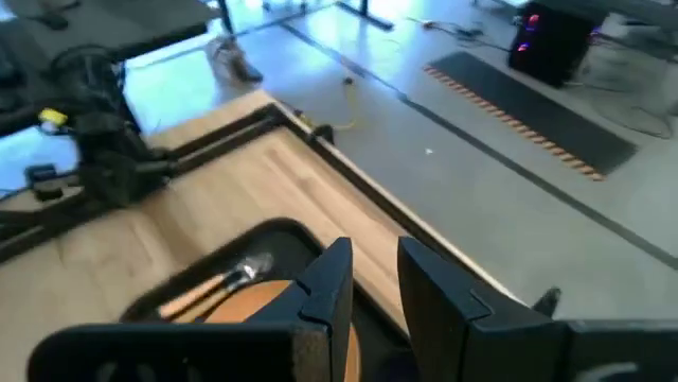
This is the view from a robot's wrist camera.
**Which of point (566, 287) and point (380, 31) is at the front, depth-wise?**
Point (566, 287).

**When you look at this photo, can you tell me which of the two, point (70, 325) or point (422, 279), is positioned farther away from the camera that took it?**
Point (70, 325).

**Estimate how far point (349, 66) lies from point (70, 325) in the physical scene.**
Roughly 8.4 feet.

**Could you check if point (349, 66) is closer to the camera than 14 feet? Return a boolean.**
True

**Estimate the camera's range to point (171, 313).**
Roughly 1.8 feet.

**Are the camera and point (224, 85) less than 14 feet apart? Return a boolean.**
True

